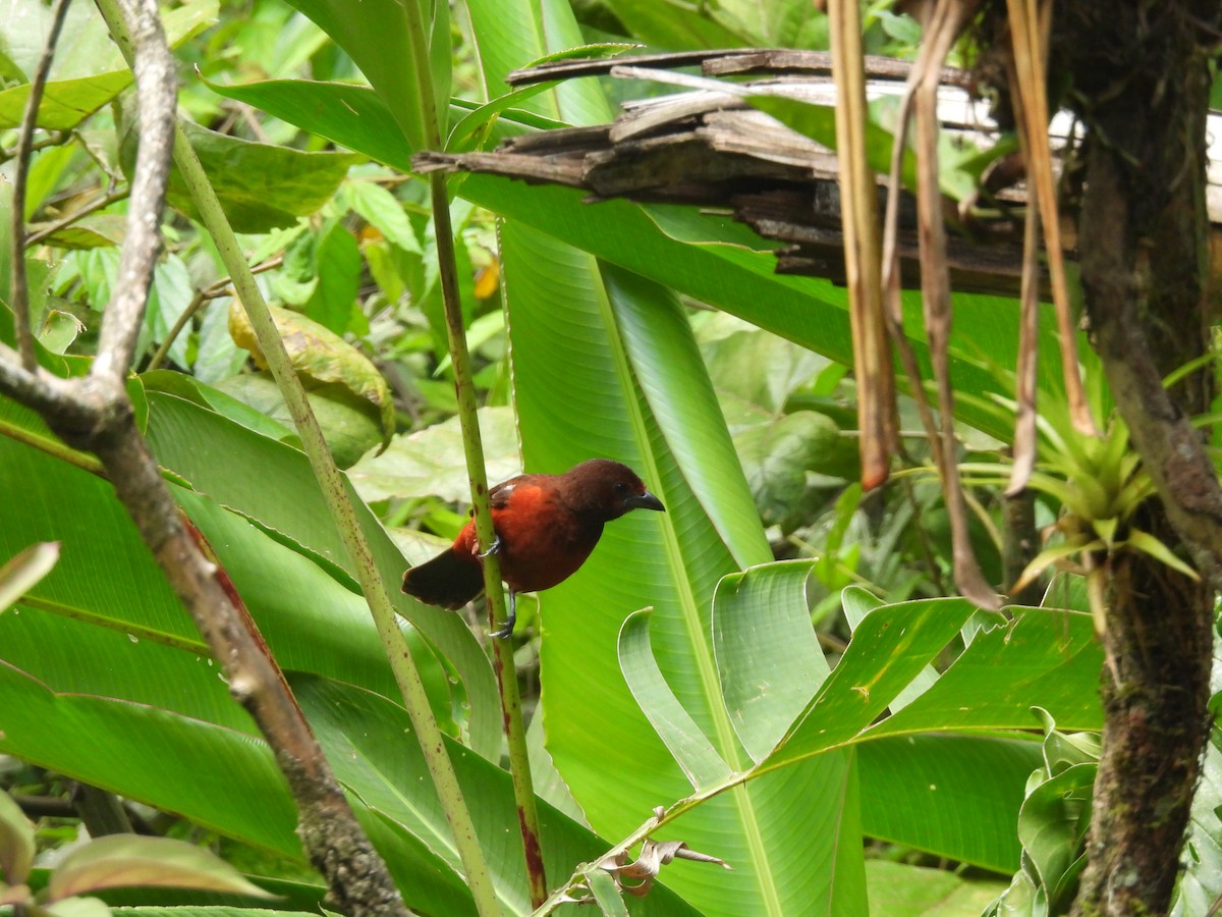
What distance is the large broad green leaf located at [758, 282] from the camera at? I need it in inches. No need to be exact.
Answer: Approx. 55 inches
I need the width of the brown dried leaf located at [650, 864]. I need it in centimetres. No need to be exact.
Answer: Approx. 3 centimetres
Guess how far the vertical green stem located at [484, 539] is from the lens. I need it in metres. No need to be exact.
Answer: Approx. 1.13 metres
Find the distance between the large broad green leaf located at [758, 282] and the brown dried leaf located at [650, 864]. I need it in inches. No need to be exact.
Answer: Approx. 22 inches
